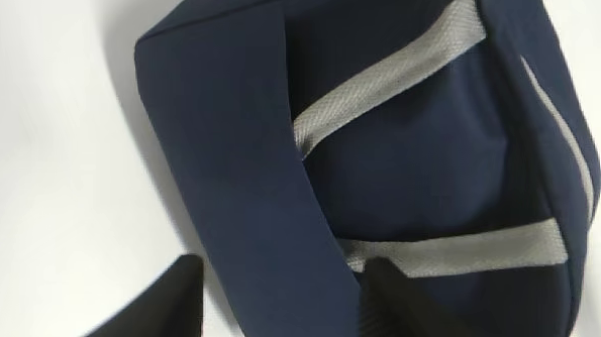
* **TCP to the grey strap at column 534, row 244 along tool axis:** 2.4 in
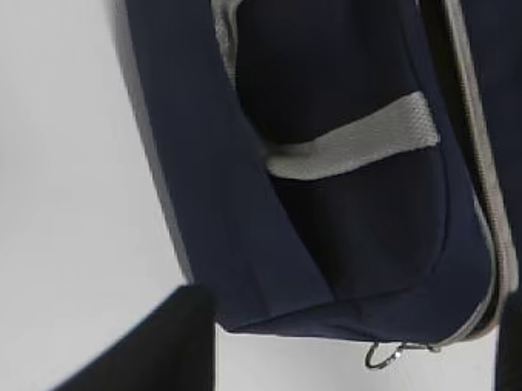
* **TCP to the zipper at column 491, row 211 along tool axis:** 6.0 in
